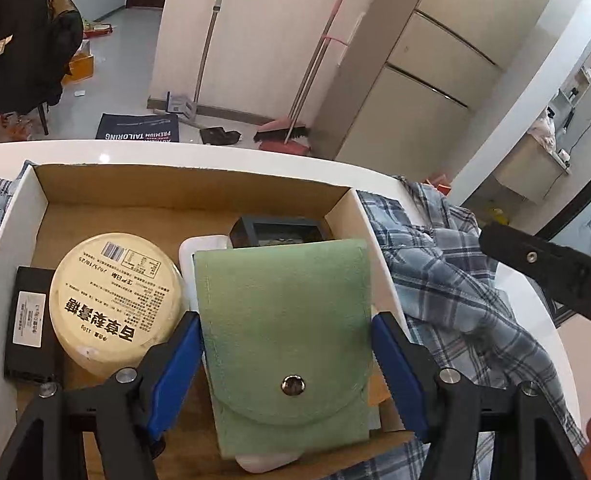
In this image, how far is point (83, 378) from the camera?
11.8 centimetres

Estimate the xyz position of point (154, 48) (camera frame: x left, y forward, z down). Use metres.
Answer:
(1.149, 1.875, -1.579)

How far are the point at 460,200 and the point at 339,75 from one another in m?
1.065

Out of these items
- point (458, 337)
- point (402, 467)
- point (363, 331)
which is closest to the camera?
point (363, 331)

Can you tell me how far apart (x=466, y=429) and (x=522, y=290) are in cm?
40.3

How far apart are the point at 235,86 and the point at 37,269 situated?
4.920 feet

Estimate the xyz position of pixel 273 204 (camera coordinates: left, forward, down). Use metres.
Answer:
(0.016, 0.220, -0.027)

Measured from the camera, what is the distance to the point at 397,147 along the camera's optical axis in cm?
122.8

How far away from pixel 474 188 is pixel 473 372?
1721 mm

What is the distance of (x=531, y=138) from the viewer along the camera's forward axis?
124.8cm

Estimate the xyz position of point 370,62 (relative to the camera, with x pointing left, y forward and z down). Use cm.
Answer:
(-30.7, 102.7, -71.9)

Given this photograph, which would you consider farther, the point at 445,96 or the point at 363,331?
the point at 445,96

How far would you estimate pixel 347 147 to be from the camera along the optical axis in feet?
4.013

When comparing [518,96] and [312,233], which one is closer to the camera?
[312,233]

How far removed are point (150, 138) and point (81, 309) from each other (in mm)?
1388

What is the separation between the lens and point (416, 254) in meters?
0.248

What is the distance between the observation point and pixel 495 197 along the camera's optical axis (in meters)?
2.168

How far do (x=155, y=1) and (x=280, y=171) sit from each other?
409.1 cm

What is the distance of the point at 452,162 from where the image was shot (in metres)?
1.502

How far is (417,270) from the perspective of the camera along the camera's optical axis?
23.5cm

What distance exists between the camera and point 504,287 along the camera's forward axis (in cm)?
31.7

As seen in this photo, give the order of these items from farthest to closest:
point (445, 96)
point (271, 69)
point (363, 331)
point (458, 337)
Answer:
point (271, 69) > point (445, 96) > point (458, 337) > point (363, 331)
